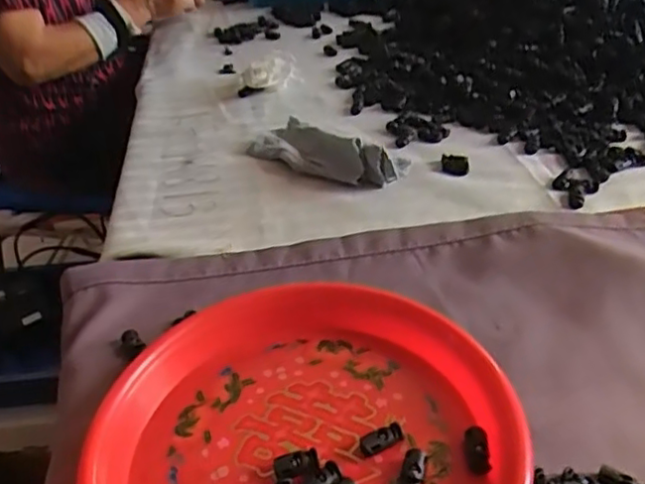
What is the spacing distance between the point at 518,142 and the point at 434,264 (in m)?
0.228

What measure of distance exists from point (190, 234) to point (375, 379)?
0.252 metres

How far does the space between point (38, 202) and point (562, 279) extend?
38.07 inches

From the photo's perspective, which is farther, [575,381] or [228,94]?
[228,94]

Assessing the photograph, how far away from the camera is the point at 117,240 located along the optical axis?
593 mm

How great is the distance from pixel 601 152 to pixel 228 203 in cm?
38.8

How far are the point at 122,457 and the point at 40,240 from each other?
2.593 feet

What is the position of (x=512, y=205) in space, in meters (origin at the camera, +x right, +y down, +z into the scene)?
(0.180, -0.034, 0.605)

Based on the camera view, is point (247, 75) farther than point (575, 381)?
Yes

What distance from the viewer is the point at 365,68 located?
0.873 m

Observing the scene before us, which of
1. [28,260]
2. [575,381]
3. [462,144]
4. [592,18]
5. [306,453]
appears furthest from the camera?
[28,260]

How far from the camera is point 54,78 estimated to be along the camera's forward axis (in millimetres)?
989

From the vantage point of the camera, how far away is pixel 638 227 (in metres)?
0.560

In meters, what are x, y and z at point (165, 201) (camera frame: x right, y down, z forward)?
(-0.162, -0.041, 0.656)

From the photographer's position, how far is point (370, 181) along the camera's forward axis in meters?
0.647

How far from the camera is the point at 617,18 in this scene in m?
0.782

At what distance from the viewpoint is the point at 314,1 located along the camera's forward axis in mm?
1212

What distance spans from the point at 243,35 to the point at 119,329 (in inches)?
28.22

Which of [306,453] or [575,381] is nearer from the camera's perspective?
[306,453]

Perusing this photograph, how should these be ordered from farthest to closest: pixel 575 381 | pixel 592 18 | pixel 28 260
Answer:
1. pixel 28 260
2. pixel 592 18
3. pixel 575 381

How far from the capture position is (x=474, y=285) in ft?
1.685

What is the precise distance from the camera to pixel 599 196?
607 millimetres

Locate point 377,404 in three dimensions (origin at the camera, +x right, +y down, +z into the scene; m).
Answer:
(0.037, 0.108, 0.425)
